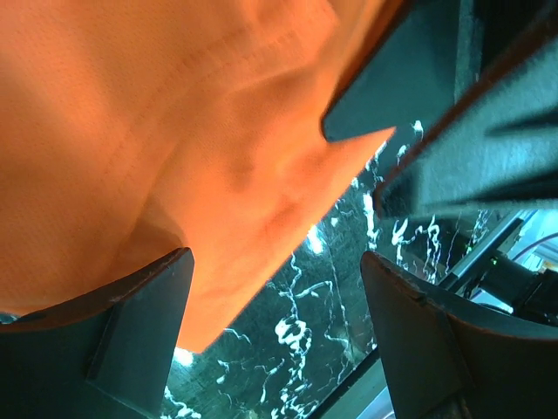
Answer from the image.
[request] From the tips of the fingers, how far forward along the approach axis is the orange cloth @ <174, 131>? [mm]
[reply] 22 mm
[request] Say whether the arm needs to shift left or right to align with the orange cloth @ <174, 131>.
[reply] left
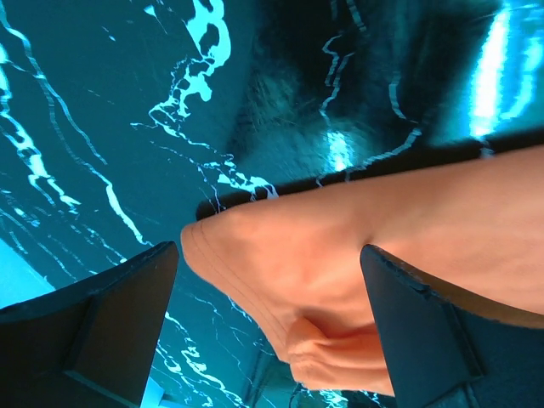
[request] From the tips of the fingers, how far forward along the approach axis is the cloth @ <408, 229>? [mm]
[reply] 7 mm
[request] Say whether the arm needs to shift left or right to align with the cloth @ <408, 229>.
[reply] right
